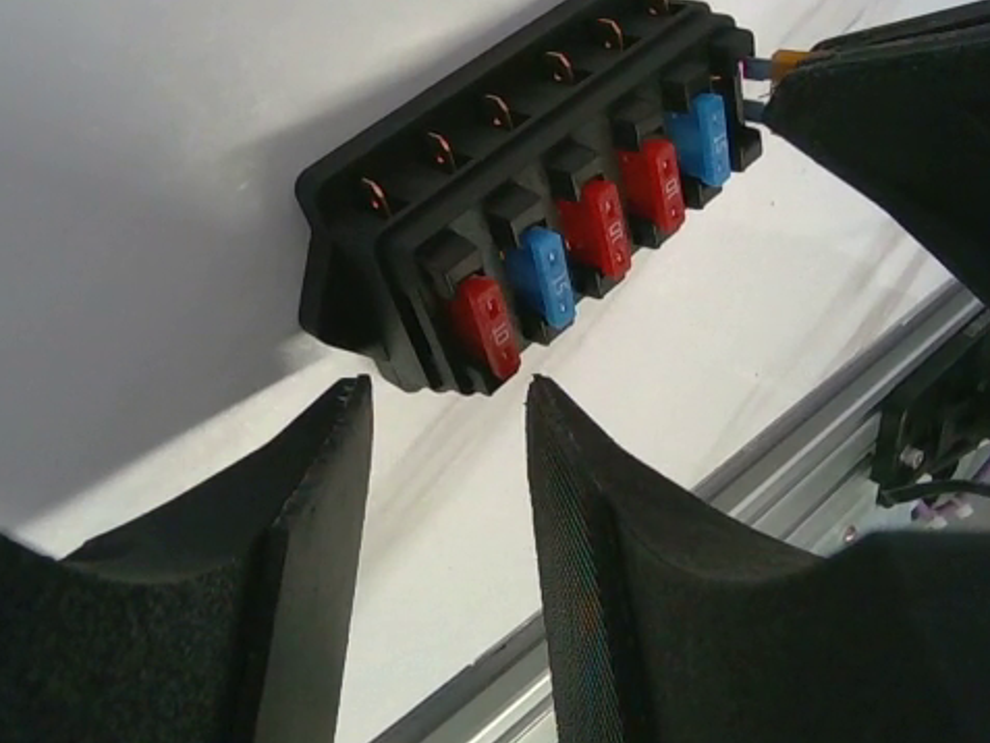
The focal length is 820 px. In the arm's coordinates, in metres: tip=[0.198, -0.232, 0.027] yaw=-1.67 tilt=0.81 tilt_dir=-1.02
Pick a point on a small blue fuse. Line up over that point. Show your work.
Small blue fuse: at (538, 264)
Where the gripper would land: (414, 385)
Error right in the image ≈ 0.015 m
Error up in the image ≈ 0.026 m
Image right, in the arm's axes = (cos(yaw), sin(yaw)) = (cos(-1.67), sin(-1.67)) = (-0.099, -0.995)
Image up, in the arm's axes = (-sin(yaw), cos(yaw)) = (0.995, -0.099)
Move = error right · image right + error up · image up = 0.015 · (-0.099, -0.995) + 0.026 · (0.995, -0.099) = (0.024, -0.017) m
Goal = tip + move = (0.198, -0.232) + (0.024, -0.017) = (0.222, -0.249) m
Length of the move = √(0.024² + (-0.017)²) = 0.029 m
Lined up already (within 0.02 m)? 0.029 ≥ 0.02, so no
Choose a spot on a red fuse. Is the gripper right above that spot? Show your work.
Red fuse: at (594, 221)
Where the gripper would land: (414, 385)
Error right in the image ≈ 0.029 m
Error up in the image ≈ 0.030 m
Image right, in the arm's axes = (cos(yaw), sin(yaw)) = (cos(-1.67), sin(-1.67)) = (-0.099, -0.995)
Image up, in the arm's axes = (-sin(yaw), cos(yaw)) = (0.995, -0.099)
Move = error right · image right + error up · image up = 0.029 · (-0.099, -0.995) + 0.030 · (0.995, -0.099) = (0.027, -0.032) m
Goal = tip + move = (0.198, -0.232) + (0.027, -0.032) = (0.225, -0.264) m
Length of the move = √(0.027² + (-0.032)²) = 0.042 m
Lined up (within 0.02 m)? 0.042 ≥ 0.02, so no
